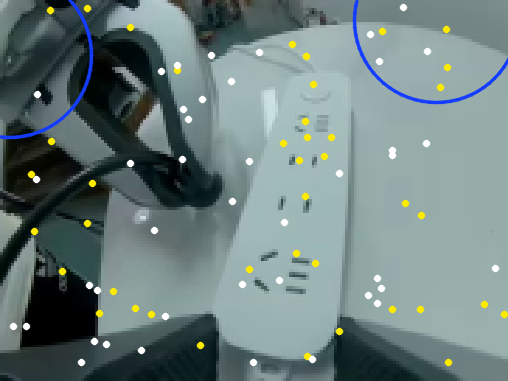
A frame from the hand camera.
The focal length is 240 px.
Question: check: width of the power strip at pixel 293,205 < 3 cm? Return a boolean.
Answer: False

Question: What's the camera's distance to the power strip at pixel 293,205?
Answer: 11.4 cm

